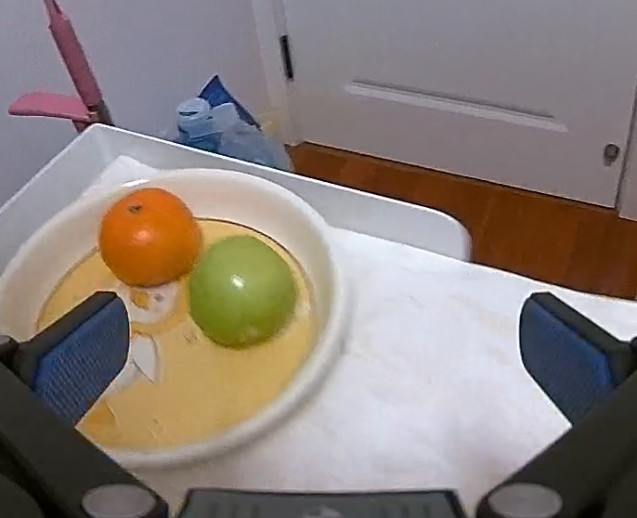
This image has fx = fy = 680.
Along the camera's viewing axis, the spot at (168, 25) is 1199 mm out.
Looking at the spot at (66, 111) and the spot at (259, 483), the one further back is the spot at (66, 111).
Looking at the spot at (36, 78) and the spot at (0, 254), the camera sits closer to the spot at (0, 254).
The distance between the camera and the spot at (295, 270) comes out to 397 mm.
